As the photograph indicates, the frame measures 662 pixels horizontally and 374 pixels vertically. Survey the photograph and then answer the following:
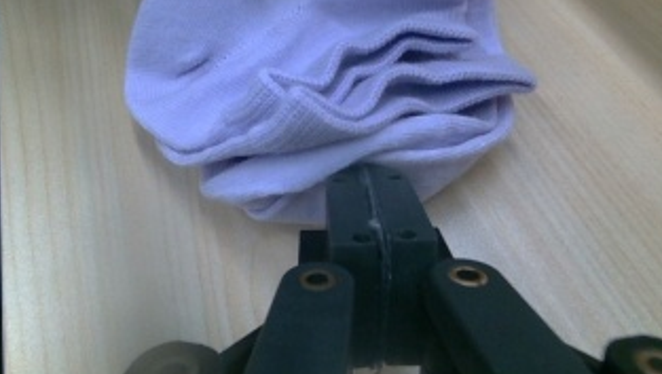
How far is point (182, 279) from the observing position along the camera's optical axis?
0.393ft

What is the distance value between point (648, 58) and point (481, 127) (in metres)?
0.08

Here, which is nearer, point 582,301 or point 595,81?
point 582,301

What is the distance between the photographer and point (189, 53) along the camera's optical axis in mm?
125

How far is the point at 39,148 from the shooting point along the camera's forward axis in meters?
0.14

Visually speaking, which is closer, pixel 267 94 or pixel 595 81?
pixel 267 94

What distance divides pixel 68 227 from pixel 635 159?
0.517ft

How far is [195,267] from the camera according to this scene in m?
0.12

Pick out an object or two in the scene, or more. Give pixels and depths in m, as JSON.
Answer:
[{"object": "sock", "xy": [320, 62], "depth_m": 0.116}]

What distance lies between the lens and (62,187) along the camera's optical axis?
0.447 feet

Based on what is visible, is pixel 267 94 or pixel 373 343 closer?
pixel 373 343

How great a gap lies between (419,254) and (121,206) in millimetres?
98

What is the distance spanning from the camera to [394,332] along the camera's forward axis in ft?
0.22

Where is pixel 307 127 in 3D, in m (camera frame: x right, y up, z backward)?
(-0.005, 0.012, -0.091)

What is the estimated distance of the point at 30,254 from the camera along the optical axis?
127 mm

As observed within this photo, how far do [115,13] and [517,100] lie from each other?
0.15 meters

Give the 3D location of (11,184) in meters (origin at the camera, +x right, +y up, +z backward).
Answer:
(-0.098, 0.001, -0.138)

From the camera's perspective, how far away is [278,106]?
0.309 ft
